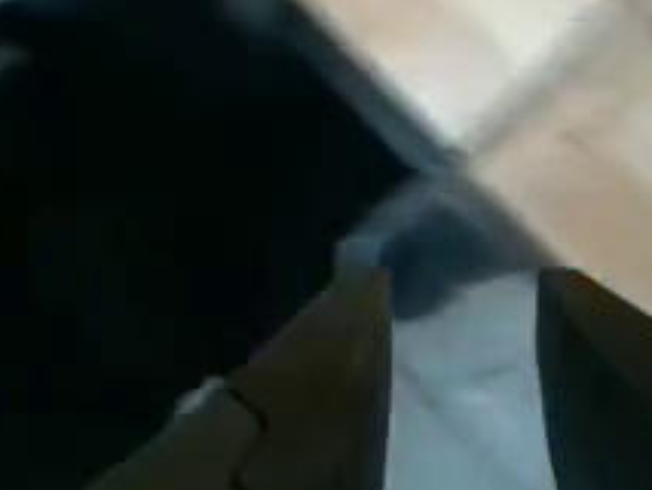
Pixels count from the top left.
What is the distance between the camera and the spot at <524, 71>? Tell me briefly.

Around 0.317 m.

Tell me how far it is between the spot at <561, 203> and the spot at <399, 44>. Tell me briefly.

Approximately 0.080 m.

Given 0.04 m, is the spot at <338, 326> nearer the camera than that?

no

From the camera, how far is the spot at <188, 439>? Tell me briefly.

Estimated at 0.069 m.

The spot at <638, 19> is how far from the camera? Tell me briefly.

0.277 m.

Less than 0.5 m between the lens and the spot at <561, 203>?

yes

